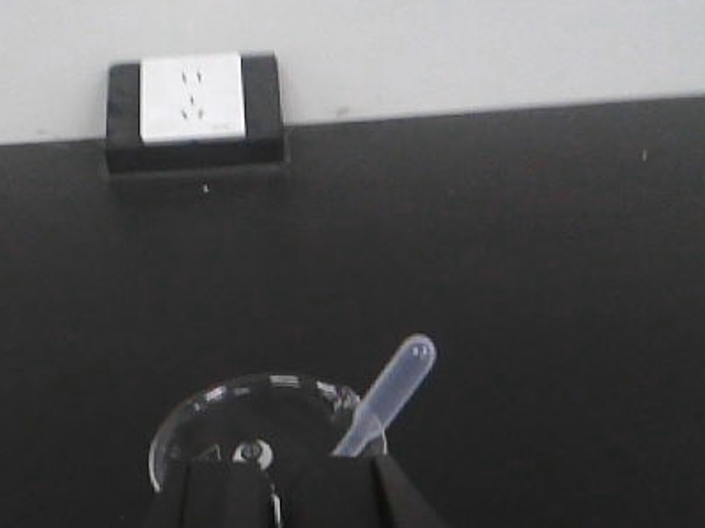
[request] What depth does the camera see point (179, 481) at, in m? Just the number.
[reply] 0.105
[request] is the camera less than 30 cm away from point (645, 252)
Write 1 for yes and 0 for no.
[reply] 0
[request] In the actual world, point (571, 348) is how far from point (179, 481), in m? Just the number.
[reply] 0.407
